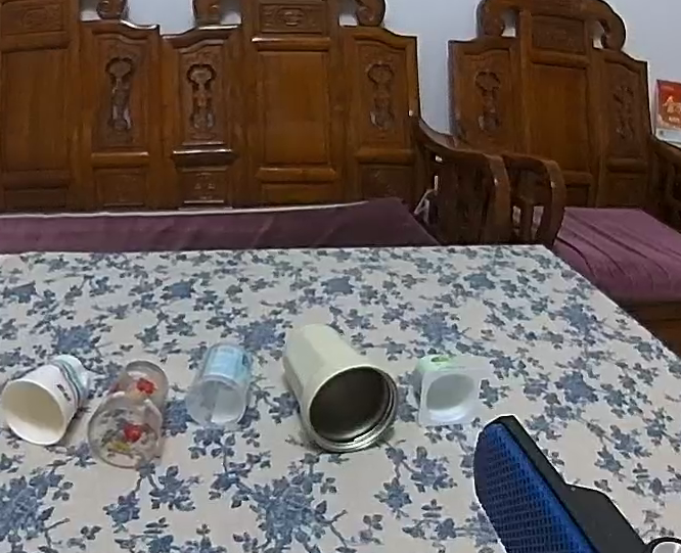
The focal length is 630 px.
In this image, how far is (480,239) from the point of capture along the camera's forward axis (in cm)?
125.7

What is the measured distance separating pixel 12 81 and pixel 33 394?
4.334ft

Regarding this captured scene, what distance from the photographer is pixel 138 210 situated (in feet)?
5.30

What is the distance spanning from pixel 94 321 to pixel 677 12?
2054 mm

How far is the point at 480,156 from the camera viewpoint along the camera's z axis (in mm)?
1241

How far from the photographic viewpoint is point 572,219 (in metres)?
1.66

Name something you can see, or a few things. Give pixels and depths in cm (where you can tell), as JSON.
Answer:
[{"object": "carved wooden bench", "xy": [83, 129], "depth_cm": 156.9}, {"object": "small white cup", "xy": [449, 389], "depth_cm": 63.1}, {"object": "cream steel-lined tumbler", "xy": [338, 386], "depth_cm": 57.9}, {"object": "clear plastic cup", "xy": [221, 384]}, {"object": "white paper cup", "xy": [42, 400], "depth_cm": 53.4}]

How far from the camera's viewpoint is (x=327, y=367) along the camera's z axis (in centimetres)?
57.1

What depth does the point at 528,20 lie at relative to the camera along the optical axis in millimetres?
1724

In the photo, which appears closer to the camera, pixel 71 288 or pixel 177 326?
pixel 177 326

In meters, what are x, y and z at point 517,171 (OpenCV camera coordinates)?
(0.391, -0.222, 1.319)

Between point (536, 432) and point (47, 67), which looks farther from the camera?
point (47, 67)

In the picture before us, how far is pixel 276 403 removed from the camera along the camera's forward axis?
0.65m

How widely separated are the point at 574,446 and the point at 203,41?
1.41 m

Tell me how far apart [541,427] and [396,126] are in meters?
1.23

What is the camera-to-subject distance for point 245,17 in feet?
5.23

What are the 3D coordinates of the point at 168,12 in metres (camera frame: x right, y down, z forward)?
(-0.458, -0.733, 1.583)

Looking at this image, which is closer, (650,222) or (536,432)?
(536,432)
